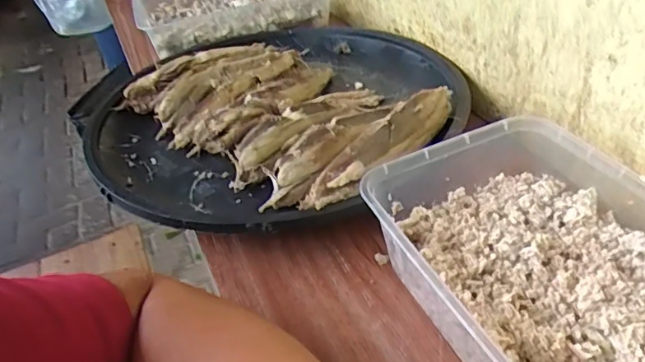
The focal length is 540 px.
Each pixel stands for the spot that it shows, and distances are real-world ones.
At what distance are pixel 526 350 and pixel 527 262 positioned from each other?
0.214ft

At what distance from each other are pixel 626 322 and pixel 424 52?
384 millimetres

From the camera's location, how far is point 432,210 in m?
0.402

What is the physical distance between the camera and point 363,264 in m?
0.414

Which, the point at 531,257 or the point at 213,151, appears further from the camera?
the point at 213,151

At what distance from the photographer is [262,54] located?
622 mm

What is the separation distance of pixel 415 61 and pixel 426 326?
33.3 centimetres

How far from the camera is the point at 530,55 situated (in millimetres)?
467

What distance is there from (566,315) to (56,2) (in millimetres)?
1310

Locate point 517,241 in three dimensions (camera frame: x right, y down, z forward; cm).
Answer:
(12.7, 4.0, 35.5)

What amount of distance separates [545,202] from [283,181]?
0.196m

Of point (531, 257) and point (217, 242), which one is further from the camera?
point (217, 242)

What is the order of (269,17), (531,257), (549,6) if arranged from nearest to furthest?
(531,257) < (549,6) < (269,17)

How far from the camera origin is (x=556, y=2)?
41.8 cm

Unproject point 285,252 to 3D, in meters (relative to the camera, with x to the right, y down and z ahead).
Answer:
(-0.030, 0.057, 0.434)

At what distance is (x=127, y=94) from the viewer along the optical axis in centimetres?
57.5

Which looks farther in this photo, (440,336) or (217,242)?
(217,242)

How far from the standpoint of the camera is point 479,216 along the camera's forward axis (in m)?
0.389

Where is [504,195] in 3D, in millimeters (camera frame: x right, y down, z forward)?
(134, 11, 398)

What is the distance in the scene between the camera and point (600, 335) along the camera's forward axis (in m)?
0.293

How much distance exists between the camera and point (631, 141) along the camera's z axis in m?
0.398

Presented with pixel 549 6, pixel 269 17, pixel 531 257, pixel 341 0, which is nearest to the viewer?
pixel 531 257

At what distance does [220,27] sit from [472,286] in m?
0.484
